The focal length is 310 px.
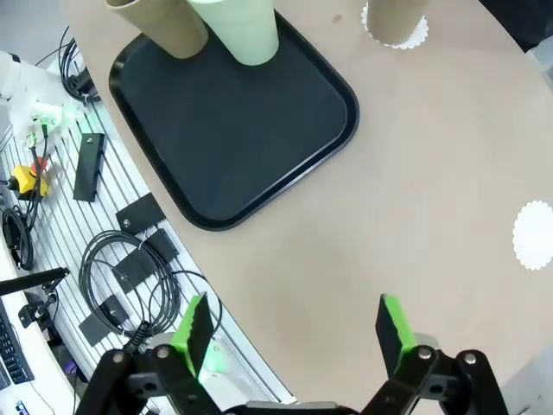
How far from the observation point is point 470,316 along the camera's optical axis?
0.347 metres

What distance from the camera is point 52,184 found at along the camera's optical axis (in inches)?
24.08

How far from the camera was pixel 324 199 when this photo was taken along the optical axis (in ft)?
1.227

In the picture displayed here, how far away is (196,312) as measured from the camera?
123 millimetres

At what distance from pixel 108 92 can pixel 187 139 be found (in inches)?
7.15

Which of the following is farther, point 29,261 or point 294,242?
point 29,261

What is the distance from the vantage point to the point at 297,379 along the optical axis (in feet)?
1.248

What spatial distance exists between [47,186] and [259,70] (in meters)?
0.604

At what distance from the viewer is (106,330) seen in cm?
57.4

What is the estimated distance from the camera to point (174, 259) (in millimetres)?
566

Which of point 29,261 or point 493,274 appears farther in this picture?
point 29,261

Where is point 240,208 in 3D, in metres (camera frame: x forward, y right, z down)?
(0.387, -0.046, -0.009)

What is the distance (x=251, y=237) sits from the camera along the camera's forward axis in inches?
15.24

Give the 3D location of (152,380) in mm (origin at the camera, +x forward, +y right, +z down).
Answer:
(89, -43, 56)

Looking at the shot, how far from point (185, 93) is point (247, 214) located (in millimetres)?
194

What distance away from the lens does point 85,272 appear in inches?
22.15

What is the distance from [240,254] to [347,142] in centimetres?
19.3

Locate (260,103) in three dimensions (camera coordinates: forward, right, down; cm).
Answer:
(38.1, -2.2, -14.5)

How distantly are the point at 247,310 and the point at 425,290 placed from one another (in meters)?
0.232

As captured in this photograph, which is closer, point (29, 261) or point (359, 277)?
point (359, 277)

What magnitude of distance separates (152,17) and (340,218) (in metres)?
0.324
